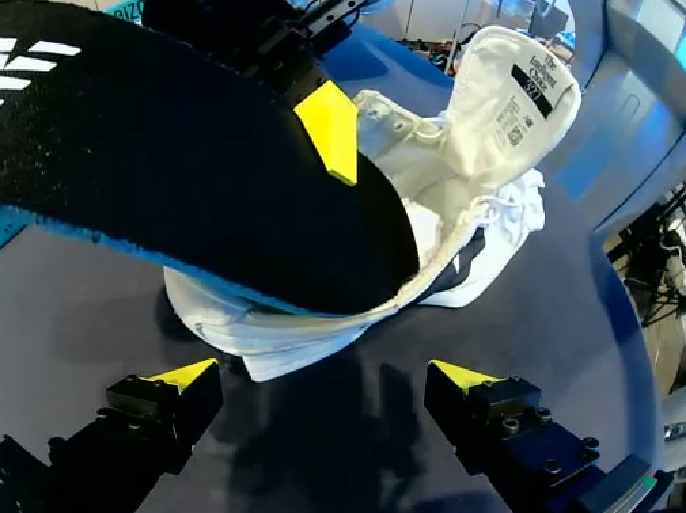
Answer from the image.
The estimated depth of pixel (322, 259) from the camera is 3.4 in.
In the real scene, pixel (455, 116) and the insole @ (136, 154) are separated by 6.2 in, point to point.
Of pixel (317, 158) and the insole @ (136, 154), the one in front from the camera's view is the insole @ (136, 154).
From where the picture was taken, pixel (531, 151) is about 4.2 in away.
